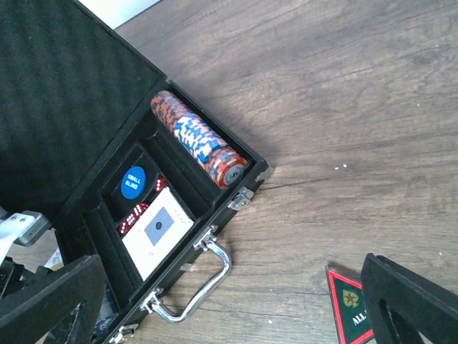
If the gripper moved sideways into the blue disc, which side of the gripper, right or left, would lead into the contact, as the camera sees it?
Answer: left
The gripper is over the blue disc and must go to the silver handle. Which way across the image should it move, left or right?
Answer: right
If the card deck were nudged away from the picture's centre line, which way would it travel, left or right?
Answer: left
Would tapping the card deck from the right move it closer to the middle of the image?
Answer: no
